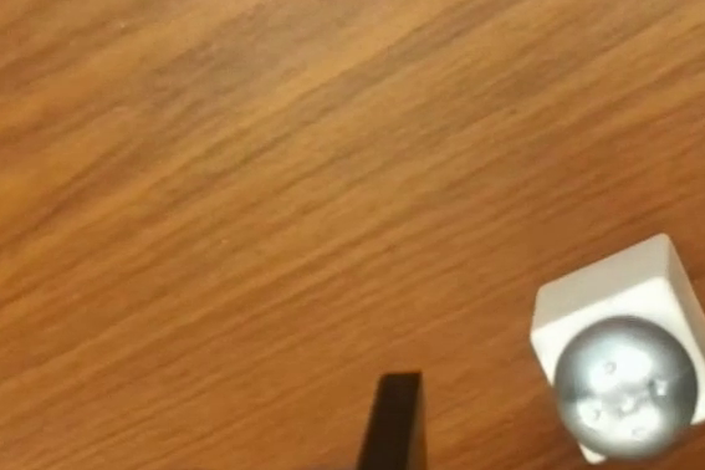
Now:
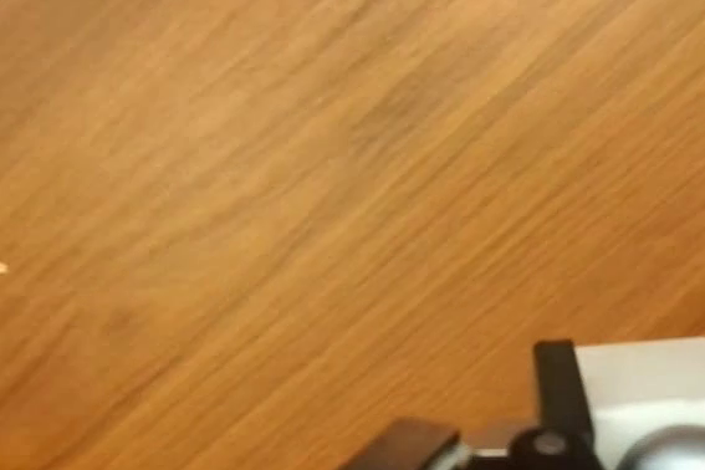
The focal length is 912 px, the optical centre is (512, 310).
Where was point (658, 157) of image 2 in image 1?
[546, 204]
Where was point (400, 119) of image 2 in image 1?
[219, 73]
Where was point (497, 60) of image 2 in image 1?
[359, 21]
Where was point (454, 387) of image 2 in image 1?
[228, 433]
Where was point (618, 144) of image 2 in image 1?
[497, 175]
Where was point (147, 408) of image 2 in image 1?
out of view
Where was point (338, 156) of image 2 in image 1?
[133, 103]
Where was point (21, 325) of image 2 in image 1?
out of view
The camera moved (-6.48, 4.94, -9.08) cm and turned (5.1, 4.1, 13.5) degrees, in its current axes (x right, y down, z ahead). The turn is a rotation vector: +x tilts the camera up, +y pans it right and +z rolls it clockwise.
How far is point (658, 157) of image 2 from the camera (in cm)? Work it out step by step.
Same point in image 1: (546, 204)
Lens distortion: small
Corrected for the turn = (546, 204) rotated by (-5.1, -4.1, -13.5) degrees = (465, 288)
Parallax in x = 465 - 658 = -193 px
Pixels from centre = 465 - 512 = -47 px
Depth = (focal length × move right - pixels from centre × move ahead) / parallax = (912 × (-6.48) - (-47) × (-9.08)) / (-193) = (-5909.76 - 426.76) / (-193) = -6336.52 / (-193) = 32.8 cm
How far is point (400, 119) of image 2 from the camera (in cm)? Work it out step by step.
Same point in image 1: (219, 73)
Lens distortion: small
Corrected for the turn = (219, 73) rotated by (-5.1, -4.1, -13.5) degrees = (112, 235)
Parallax in x = 112 - 400 = -288 px
Pixels from centre = 112 - 512 = -400 px
Depth = (focal length × move right - pixels from centre × move ahead) / parallax = (912 × (-6.48) - (-400) × (-9.08)) / (-288) = (-5909.76 - 3632) / (-288) = -9541.76 / (-288) = 33.1 cm
